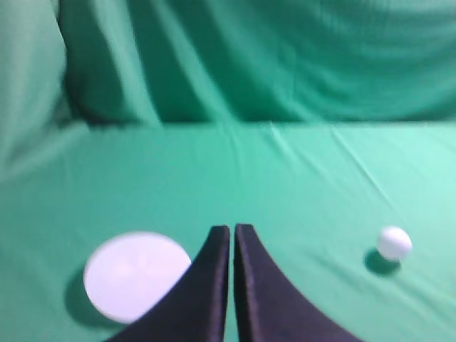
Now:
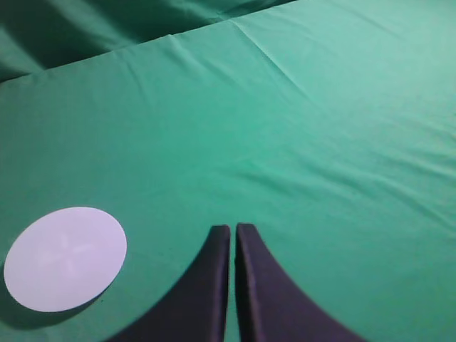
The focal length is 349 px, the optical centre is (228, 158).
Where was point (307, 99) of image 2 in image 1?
[392, 209]
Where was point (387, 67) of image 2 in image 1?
out of view
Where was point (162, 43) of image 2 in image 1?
[263, 129]
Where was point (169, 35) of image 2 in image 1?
[270, 124]
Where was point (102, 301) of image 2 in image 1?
hidden
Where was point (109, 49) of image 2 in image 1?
[217, 121]
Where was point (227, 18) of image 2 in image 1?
[326, 124]
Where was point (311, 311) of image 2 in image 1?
on the gripper
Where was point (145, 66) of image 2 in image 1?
[245, 142]
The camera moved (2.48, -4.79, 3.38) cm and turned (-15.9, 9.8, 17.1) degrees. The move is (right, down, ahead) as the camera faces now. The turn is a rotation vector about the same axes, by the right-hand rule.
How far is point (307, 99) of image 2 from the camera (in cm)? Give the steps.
Same point in image 1: (392, 209)
Lens distortion: small
Corrected for the turn = (392, 209) rotated by (15.9, -9.8, -17.1) degrees = (319, 73)
Shift in y = 73 - 99 = -26 px
Pixels from centre = 73 - 158 = -85 px
Depth = (focal length × move down - pixels from centre × move ahead) / shift = (349 × (-4.79) - (-85) × 3.38) / (-26) = (-1671.71 - (-287.3)) / (-26) = -1384.41 / (-26) = 53.2 cm
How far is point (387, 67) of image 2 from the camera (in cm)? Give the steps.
Same point in image 1: out of view, so can't triangulate
Estimated depth ≈ 56.5 cm
